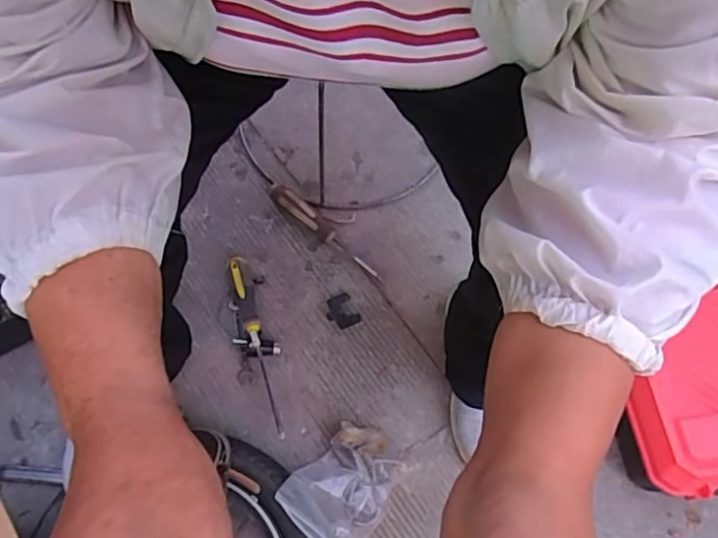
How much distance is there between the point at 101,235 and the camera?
11.41 inches

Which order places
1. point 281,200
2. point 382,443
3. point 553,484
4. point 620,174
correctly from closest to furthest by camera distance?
point 553,484
point 620,174
point 382,443
point 281,200

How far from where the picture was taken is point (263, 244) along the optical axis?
88.1 centimetres

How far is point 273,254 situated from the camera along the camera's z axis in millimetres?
880

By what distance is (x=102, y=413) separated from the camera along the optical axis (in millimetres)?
256

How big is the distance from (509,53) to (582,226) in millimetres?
101

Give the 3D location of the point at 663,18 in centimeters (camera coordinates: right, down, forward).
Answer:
(12.9, -10.7, 26.0)

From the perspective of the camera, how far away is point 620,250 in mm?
276

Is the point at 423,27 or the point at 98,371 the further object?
the point at 423,27

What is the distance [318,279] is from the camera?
87.2 centimetres

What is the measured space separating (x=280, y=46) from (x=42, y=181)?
0.455 ft

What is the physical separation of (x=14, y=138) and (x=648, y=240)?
30.3cm

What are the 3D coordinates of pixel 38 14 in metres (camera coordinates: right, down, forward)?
(-0.152, -0.121, 0.279)

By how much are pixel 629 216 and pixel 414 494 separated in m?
0.584

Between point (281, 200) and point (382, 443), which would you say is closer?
point (382, 443)

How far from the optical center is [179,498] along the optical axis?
238 millimetres

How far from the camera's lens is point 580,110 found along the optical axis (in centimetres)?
31.1

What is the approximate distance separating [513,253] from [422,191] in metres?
0.633

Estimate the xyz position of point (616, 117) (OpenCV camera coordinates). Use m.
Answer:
(0.128, -0.075, 0.305)

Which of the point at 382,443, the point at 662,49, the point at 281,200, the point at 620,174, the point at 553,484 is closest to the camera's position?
the point at 553,484

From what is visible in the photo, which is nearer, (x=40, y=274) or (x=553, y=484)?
(x=553, y=484)

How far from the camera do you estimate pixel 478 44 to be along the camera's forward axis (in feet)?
1.030
